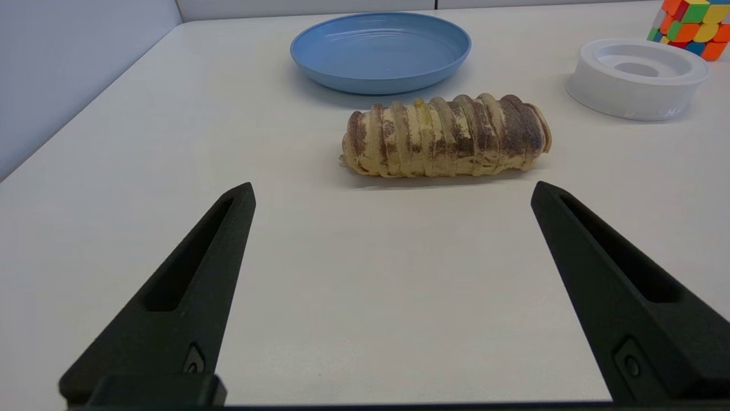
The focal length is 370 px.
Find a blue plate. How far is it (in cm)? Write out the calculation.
Pixel: (371, 53)
Opposite edges: (291, 53), (467, 53)
Apparent span = 467 - 291 = 176 px
Actual span ≈ 19.5 cm
Depth = focal length · actual span / apparent span = 370 · 19.5 / 176 = 41.0 cm
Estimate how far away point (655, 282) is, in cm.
7.8
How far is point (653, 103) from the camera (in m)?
0.308
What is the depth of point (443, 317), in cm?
18.9
